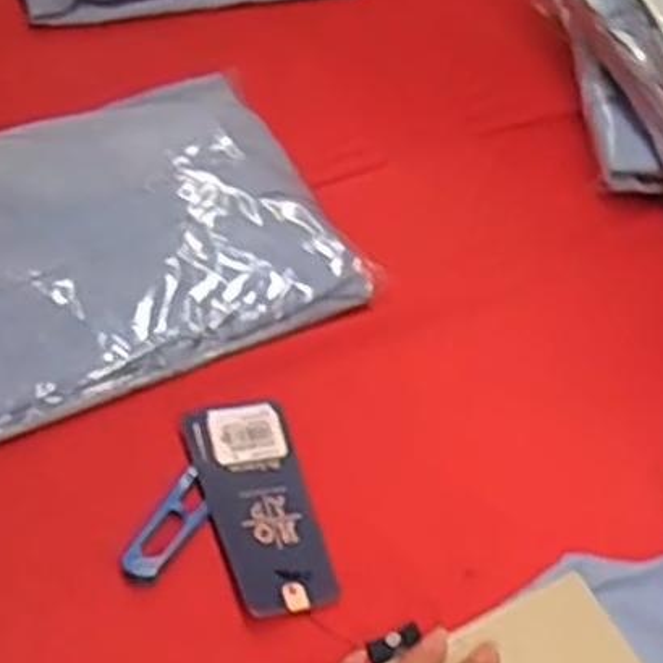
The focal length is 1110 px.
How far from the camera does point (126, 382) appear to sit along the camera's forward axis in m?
0.580

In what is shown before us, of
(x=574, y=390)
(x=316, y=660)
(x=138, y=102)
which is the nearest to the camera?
(x=316, y=660)

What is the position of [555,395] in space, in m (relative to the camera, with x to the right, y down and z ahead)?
(0.122, 0.035, 0.596)

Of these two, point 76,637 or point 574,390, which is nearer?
point 76,637

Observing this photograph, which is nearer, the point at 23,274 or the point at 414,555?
the point at 414,555

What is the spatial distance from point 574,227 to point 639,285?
0.188ft

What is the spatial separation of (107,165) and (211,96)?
9.5 cm

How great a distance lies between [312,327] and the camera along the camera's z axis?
0.612 meters

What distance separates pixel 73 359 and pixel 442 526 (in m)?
0.205

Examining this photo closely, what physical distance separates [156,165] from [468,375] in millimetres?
218

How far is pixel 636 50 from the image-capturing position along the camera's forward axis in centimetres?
65.0

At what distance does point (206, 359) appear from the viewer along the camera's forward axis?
1.945 feet

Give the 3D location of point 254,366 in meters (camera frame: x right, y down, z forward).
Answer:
(-0.040, 0.019, 0.596)

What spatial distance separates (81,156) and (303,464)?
0.236m

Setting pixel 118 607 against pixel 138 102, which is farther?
pixel 138 102

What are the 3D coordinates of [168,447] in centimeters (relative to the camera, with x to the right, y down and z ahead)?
(-8.0, 5.8, 55.9)

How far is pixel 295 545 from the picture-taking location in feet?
1.734

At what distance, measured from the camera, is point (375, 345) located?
23.98 inches

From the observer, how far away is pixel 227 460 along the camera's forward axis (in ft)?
1.833

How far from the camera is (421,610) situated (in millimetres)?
509

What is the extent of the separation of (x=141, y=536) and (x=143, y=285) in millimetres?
140

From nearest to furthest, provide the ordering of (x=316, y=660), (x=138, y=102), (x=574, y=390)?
1. (x=316, y=660)
2. (x=574, y=390)
3. (x=138, y=102)

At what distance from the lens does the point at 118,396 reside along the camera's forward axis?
578 millimetres
